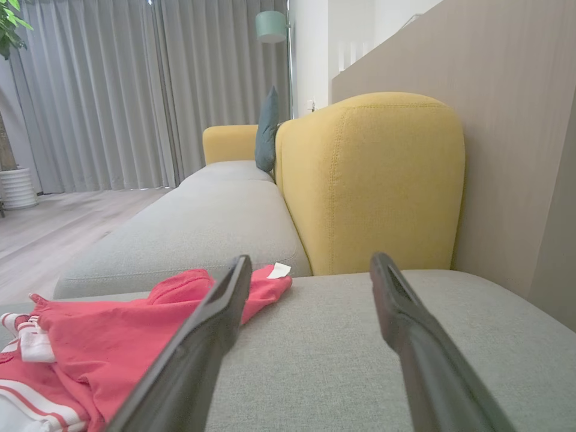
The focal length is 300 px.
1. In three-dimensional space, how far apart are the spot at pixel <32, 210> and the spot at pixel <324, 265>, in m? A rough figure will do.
3.29m
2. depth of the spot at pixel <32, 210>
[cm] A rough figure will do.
284cm
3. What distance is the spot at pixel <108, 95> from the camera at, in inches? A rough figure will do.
136in
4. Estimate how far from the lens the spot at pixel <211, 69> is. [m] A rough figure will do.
3.50m
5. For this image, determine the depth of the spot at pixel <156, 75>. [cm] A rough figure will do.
346cm
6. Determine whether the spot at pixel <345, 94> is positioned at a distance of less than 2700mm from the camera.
yes
